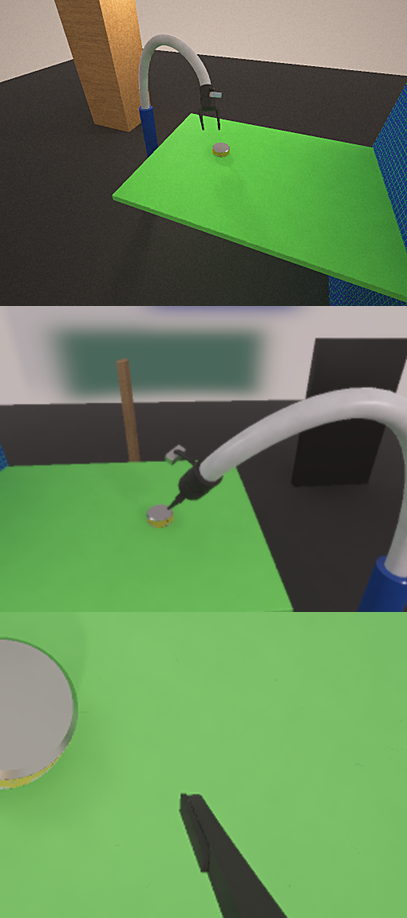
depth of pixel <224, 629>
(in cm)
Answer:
approx. 33.9 cm
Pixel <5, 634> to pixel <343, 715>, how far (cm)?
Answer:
approx. 26.9 cm
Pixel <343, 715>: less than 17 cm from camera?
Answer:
no
